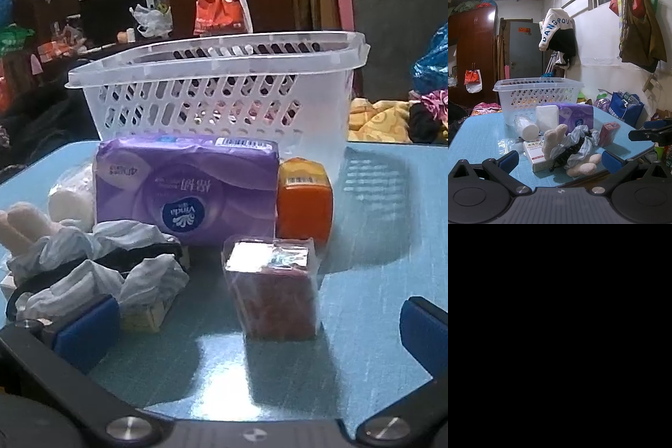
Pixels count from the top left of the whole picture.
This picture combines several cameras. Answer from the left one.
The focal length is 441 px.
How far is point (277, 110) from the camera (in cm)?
35.8
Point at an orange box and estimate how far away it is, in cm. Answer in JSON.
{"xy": [306, 199], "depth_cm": 30.0}
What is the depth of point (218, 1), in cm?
239.7
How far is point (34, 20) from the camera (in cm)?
278.9
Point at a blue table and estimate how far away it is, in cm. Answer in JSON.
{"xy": [438, 225], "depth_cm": 33.0}
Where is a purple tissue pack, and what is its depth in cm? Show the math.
Position in the image: (185, 190)
Opposite edges: (96, 188), (277, 193)
Size in the image = sqrt((277 - 96)^2 + (193 - 188)^2) = 181 px
True size ≈ 11.6 cm
Distance from the camera = focal length * true size / size in the image = 441 * 11.6 / 181 = 28.3 cm
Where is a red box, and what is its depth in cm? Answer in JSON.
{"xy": [273, 284], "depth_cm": 21.2}
